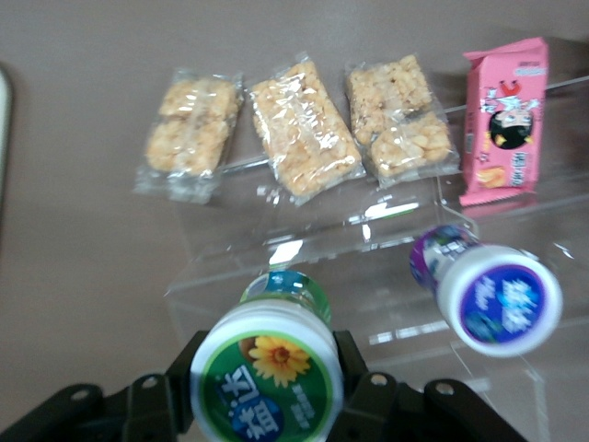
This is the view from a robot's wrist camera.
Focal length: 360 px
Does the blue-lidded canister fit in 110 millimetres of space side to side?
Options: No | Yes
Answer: Yes
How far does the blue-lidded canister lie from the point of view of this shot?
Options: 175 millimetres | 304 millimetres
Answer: 175 millimetres
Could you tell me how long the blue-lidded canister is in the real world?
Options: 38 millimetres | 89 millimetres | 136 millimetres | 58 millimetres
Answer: 89 millimetres
